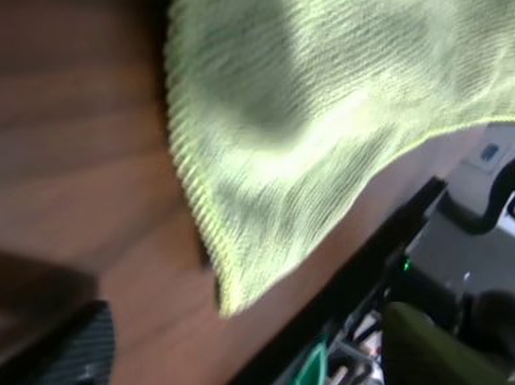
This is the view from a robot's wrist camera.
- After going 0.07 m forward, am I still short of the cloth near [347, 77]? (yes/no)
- no
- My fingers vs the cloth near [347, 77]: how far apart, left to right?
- To line the gripper up with the cloth near [347, 77], it needs to move 0.03 m right.
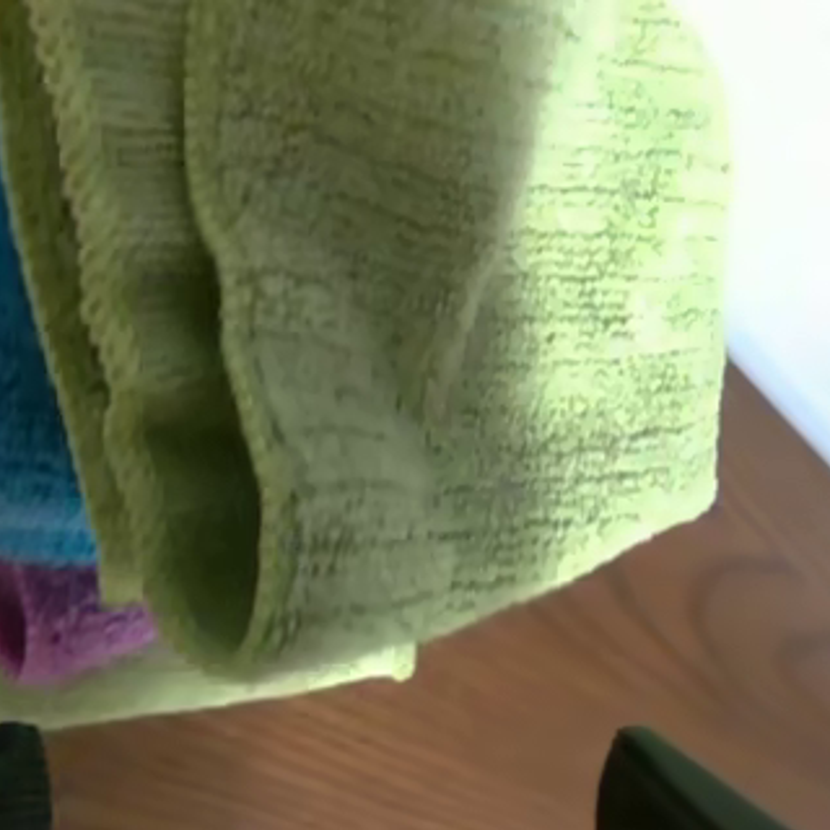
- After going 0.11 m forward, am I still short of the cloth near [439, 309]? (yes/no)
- no
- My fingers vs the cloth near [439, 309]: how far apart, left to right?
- To line the gripper up with the cloth near [439, 309], it needs to move 0.02 m right.
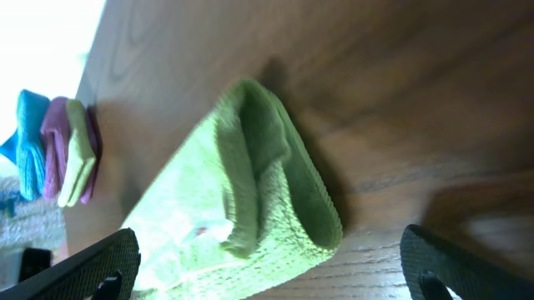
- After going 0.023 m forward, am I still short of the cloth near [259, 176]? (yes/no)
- yes
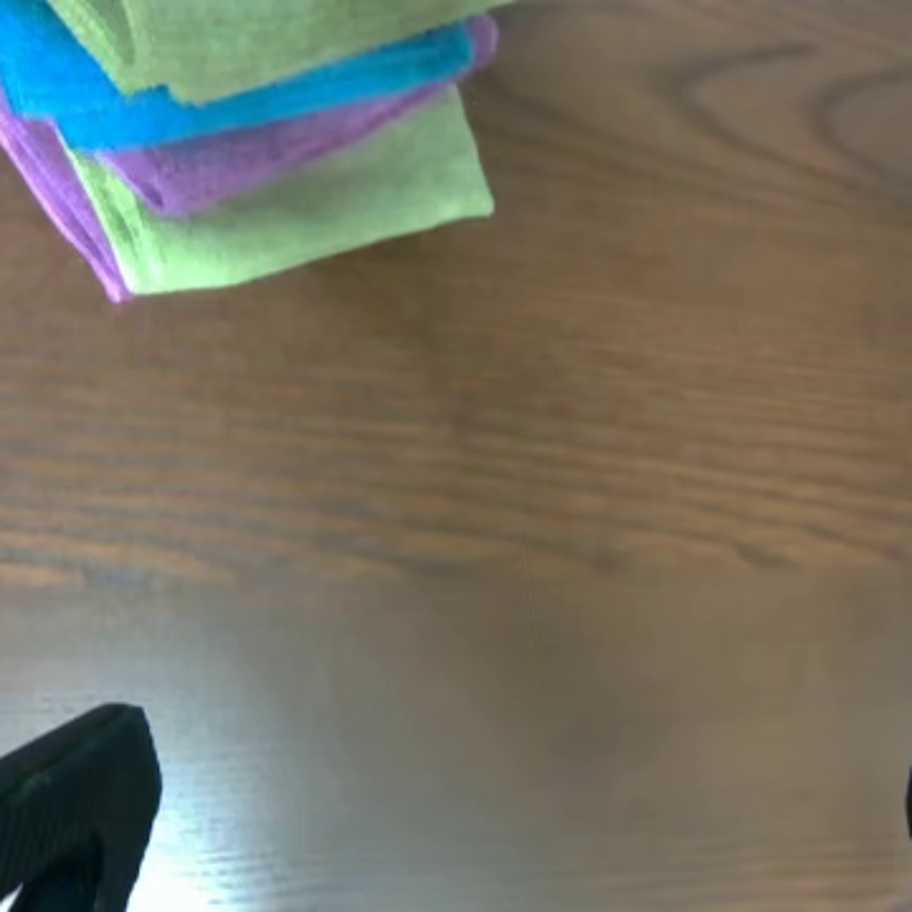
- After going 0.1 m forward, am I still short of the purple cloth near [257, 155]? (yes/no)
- yes
